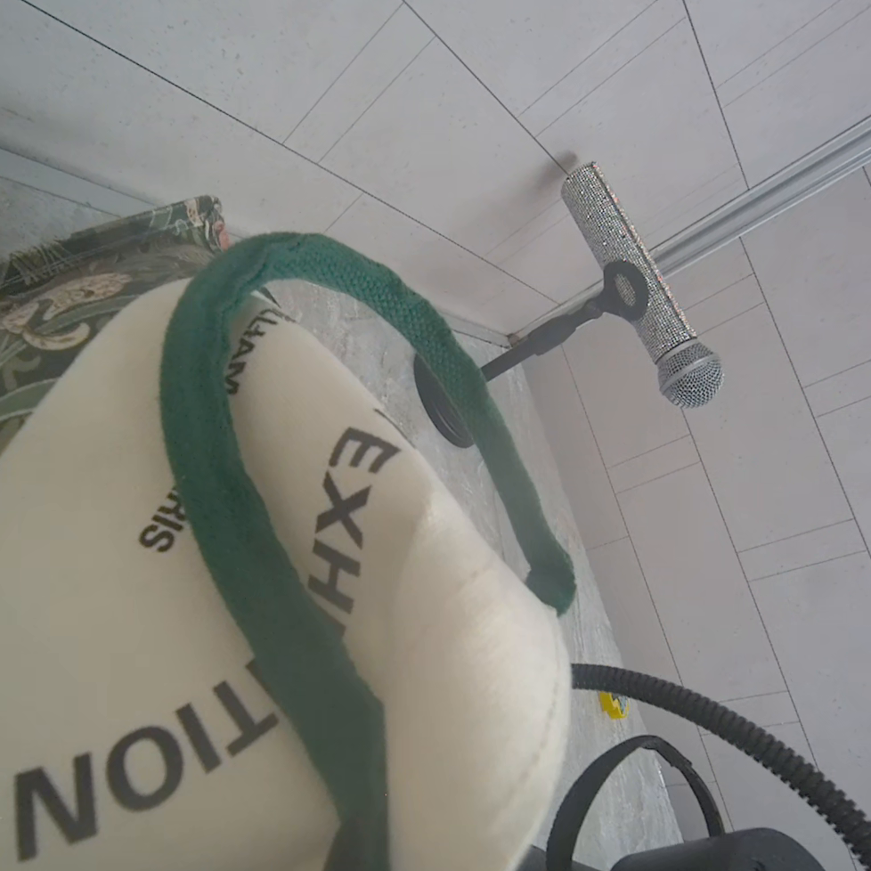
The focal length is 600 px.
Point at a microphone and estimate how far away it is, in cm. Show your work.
Location: (690, 373)
Edge pixels: (583, 166), (704, 404)
Apparent size = sqrt((704 - 583)**2 + (404 - 166)**2) = 267 px
Physical size ~ 23.5 cm
Distance from the camera = focal length * physical size / apparent size = 600 * 23.5 / 267 = 52.8 cm
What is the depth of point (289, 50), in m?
0.37
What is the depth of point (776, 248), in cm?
72.7
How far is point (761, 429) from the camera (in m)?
0.75
